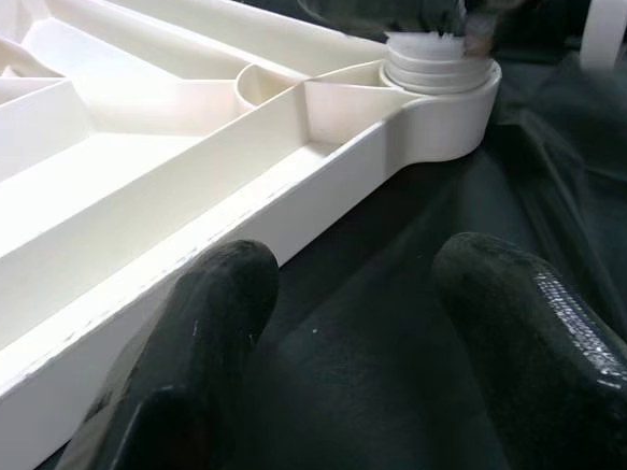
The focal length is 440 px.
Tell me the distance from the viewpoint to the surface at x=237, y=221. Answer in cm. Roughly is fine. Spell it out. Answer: Twelve centimetres
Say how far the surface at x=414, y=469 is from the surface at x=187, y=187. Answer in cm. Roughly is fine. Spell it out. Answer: Eleven centimetres
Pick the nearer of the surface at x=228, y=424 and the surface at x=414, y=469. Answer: The surface at x=228, y=424
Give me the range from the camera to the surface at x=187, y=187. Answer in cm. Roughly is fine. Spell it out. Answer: Fifteen centimetres
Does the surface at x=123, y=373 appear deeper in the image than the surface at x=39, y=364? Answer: No
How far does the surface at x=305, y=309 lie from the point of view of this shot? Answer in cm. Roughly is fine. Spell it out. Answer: Fourteen centimetres
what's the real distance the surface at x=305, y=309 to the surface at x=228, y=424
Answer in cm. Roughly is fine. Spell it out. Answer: Eight centimetres
